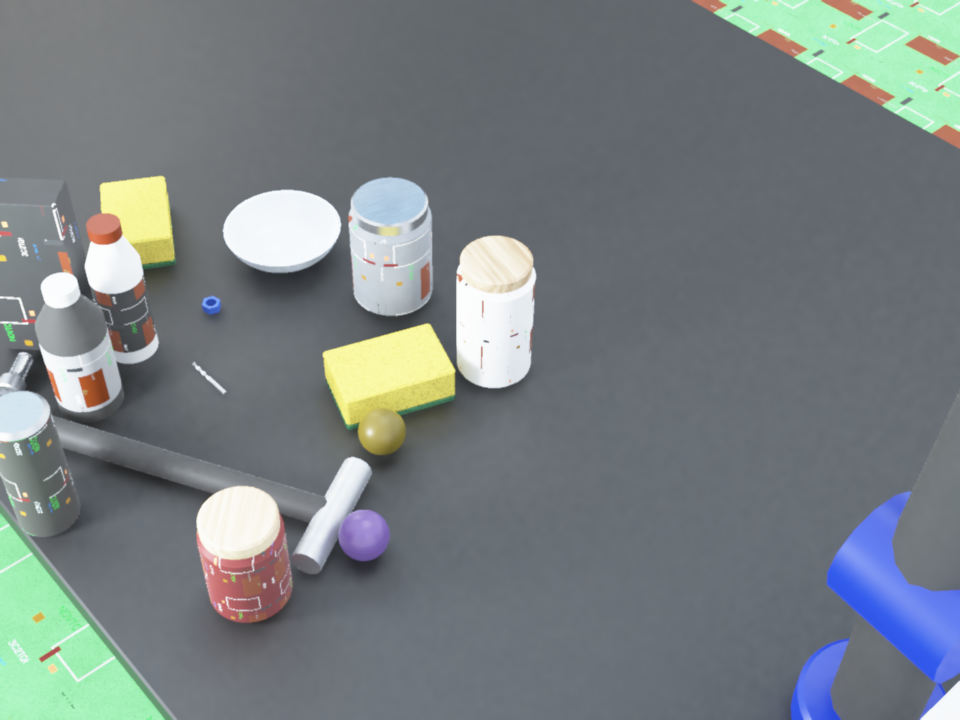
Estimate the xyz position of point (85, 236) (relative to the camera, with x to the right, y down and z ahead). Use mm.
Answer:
(-417, -130, 1439)

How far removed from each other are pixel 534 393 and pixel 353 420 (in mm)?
175

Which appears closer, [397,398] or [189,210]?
[397,398]

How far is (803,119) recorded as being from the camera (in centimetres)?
160.2

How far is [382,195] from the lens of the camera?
1304 mm

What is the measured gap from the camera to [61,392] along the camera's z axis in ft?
4.049

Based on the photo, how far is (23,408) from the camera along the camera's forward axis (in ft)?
3.577

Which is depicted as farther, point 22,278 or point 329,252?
point 329,252

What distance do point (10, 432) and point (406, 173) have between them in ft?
1.952

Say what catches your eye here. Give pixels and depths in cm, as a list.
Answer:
- bottle (120, 290): 124.4 cm

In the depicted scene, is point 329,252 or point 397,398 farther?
point 329,252

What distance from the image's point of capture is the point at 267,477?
121.6cm

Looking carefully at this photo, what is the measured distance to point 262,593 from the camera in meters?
1.081

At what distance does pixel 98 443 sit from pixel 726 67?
90.3 centimetres

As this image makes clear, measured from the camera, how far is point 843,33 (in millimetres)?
2860

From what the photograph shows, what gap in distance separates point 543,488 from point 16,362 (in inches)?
20.11

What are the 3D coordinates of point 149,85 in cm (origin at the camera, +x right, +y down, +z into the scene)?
(-39.6, -32.9, 163.1)

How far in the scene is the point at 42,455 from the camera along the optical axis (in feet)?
3.601
